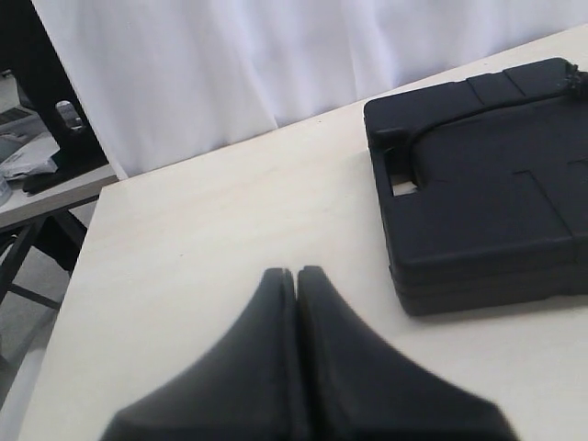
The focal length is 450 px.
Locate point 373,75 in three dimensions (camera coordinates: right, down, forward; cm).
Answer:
(11.9, -18.3, 66.6)

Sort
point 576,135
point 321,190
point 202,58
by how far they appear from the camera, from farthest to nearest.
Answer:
point 202,58 → point 321,190 → point 576,135

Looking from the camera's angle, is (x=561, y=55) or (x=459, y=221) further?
(x=561, y=55)

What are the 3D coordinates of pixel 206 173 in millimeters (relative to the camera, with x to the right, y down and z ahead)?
(-119, -37, 624)

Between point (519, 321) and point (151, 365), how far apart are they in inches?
10.79

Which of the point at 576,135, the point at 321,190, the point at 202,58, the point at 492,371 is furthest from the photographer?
the point at 202,58

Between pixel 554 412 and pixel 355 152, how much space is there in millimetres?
358

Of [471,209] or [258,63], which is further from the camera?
[258,63]

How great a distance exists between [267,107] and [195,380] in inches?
24.25

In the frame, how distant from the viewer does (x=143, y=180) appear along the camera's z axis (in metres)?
0.659

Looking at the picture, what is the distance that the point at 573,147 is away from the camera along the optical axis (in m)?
0.344

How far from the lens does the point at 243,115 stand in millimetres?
657

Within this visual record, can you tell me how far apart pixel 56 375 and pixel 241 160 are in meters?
0.340

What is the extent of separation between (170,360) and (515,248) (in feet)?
0.872

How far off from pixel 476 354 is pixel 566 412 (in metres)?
0.056

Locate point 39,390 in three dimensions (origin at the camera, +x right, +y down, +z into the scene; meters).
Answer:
(-0.206, 0.155, 0.373)

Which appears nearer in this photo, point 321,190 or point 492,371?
point 492,371

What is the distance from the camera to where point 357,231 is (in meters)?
0.427

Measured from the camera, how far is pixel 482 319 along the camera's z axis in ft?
1.019

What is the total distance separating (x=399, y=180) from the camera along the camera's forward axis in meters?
0.466

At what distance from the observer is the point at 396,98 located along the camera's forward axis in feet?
1.602

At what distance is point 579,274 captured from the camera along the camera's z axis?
0.288 m

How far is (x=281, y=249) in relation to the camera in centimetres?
43.7
